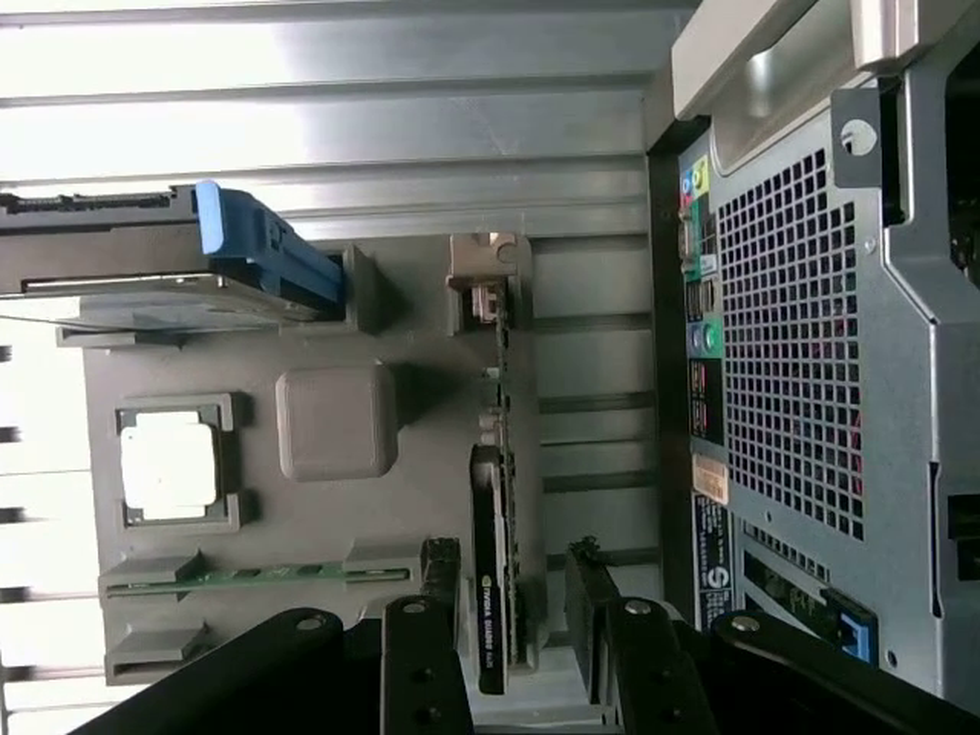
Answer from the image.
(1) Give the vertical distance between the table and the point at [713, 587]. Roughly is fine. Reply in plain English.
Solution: Relative to the table, the height of the point at [713, 587] is 16 mm.
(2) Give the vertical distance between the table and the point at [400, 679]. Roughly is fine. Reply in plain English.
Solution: The point at [400, 679] is 221 mm above the table.
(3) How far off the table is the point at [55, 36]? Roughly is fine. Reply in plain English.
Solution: Measured up from the table, the point at [55, 36] is at 0 mm.
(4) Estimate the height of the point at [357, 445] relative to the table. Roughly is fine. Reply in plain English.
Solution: Relative to the table, the height of the point at [357, 445] is 146 mm.
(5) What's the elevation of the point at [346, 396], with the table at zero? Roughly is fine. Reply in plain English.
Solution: Relative to the table, the height of the point at [346, 396] is 146 mm.
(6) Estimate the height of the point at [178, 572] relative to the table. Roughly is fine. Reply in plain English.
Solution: Relative to the table, the height of the point at [178, 572] is 31 mm.
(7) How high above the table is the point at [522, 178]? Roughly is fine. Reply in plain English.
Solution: The point at [522, 178] is 0 mm above the table.
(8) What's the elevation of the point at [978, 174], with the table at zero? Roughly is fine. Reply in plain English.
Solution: Measured up from the table, the point at [978, 174] is at 19 mm.
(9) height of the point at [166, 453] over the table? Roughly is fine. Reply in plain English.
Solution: Relative to the table, the height of the point at [166, 453] is 25 mm.
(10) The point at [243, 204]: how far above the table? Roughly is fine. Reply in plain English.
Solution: The point at [243, 204] is 158 mm above the table.
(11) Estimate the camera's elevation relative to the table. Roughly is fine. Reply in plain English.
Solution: The camera is 301 mm above the table.
